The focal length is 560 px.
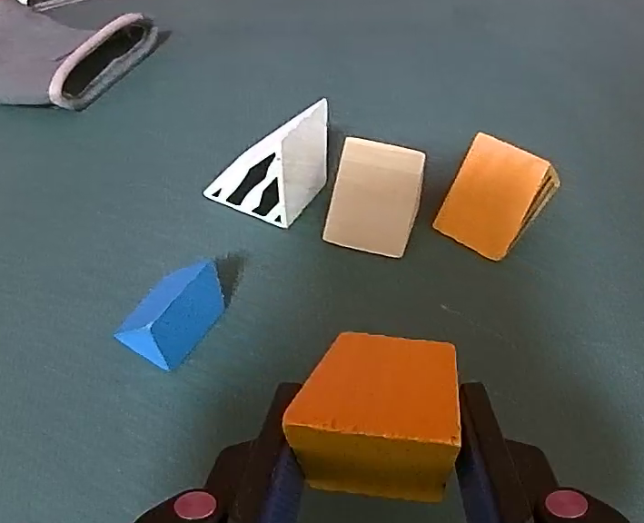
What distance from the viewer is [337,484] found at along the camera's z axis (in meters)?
0.101

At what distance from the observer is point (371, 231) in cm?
19.7

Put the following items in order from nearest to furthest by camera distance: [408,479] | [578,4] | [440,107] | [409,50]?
[408,479] < [440,107] < [409,50] < [578,4]

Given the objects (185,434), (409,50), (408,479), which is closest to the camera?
(408,479)

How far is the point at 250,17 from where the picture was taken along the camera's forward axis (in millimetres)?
340

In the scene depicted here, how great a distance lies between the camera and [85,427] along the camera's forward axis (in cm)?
15.6

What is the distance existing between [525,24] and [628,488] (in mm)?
306

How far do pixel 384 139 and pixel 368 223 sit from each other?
0.065 m

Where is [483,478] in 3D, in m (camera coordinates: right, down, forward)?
(0.026, 0.036, 0.085)

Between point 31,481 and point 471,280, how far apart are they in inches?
6.27

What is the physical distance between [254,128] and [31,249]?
114 millimetres

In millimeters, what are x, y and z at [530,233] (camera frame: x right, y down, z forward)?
(79, -11, 204)

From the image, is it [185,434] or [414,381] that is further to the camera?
[185,434]

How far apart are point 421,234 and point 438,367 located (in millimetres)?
92

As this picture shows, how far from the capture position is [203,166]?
0.236 meters

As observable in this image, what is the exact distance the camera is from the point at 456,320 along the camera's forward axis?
17.8cm

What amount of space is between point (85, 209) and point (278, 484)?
6.74 inches

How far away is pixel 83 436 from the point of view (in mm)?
154

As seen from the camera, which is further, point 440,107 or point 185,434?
point 440,107

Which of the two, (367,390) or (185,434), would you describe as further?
(185,434)

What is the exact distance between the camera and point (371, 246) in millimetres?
197

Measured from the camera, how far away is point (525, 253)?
19.7 centimetres

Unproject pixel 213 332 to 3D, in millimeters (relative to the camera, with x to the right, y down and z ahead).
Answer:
(-36, 23, 179)
